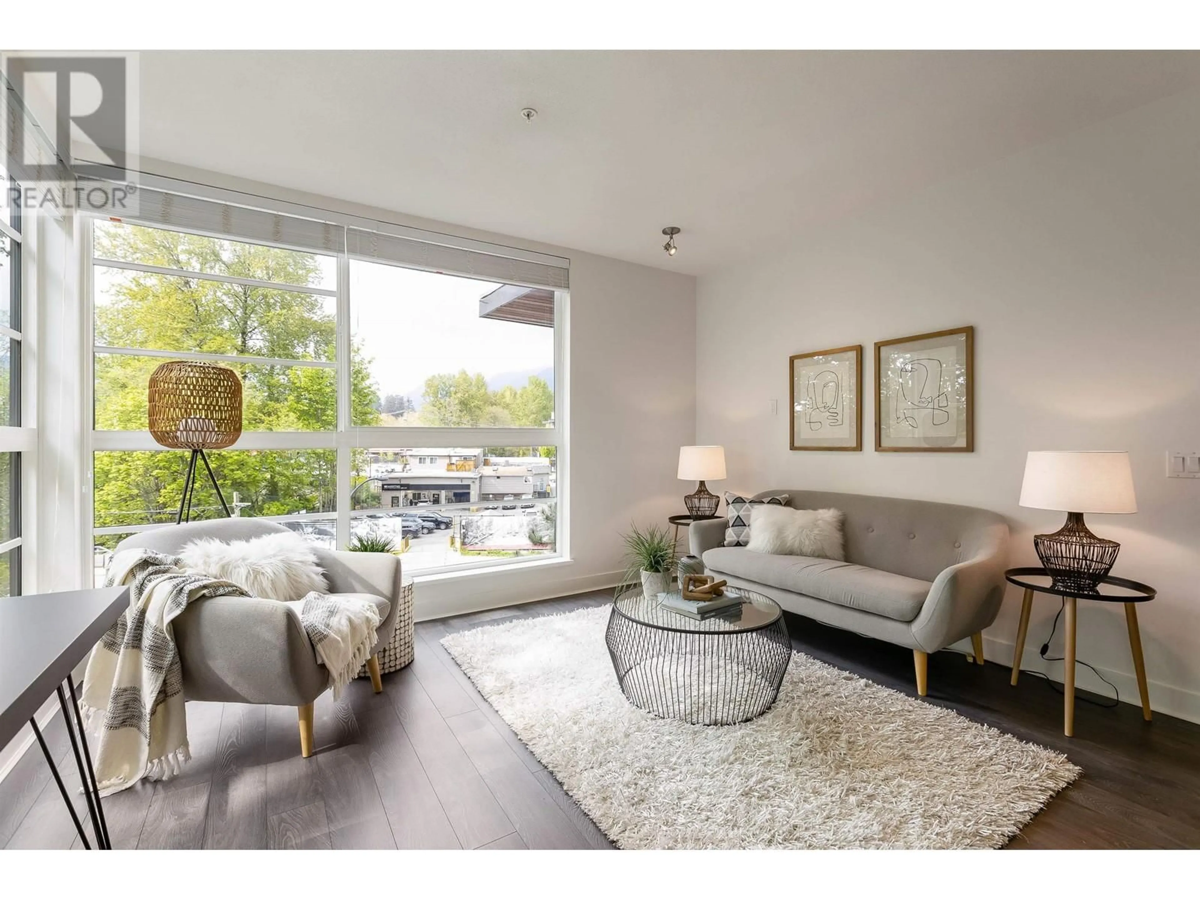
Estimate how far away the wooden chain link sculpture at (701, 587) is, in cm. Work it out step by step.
Edge pixels: (682, 581), (726, 585)
Real span ~ 20.3 cm
Apparent span = sqrt((726 - 682)**2 + (585 - 581)**2) = 44 px
Focal length ~ 560 px
Depth = focal length * real span / apparent span = 560 * 20.3 / 44 = 258.4 cm
